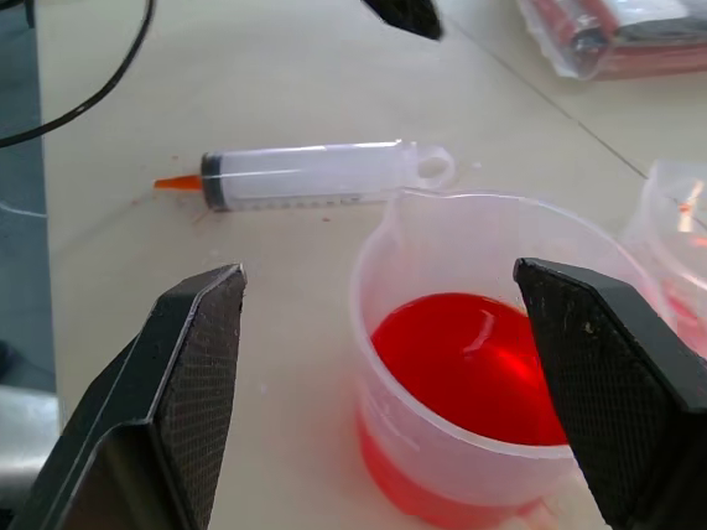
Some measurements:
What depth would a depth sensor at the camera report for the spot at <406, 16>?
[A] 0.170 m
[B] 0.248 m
B
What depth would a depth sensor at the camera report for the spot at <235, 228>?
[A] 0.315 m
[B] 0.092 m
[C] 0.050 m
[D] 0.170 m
A
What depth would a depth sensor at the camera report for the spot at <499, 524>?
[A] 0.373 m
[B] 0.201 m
B
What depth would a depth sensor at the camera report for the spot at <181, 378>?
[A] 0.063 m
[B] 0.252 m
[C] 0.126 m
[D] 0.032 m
A
